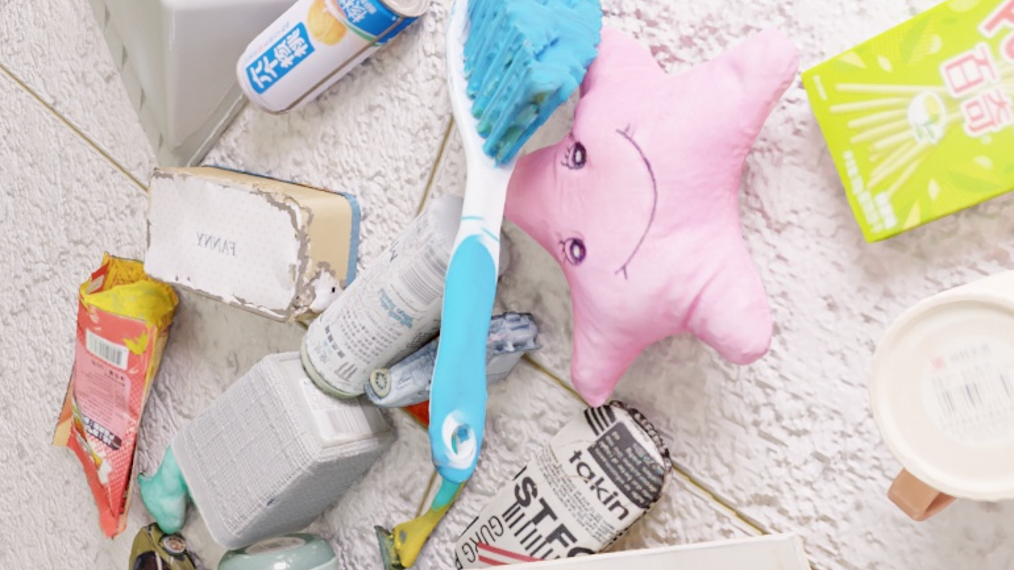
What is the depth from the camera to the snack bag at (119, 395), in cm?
96.2
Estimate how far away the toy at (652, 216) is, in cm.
60.5
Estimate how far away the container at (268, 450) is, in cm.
79.5
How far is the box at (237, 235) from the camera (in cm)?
83.0
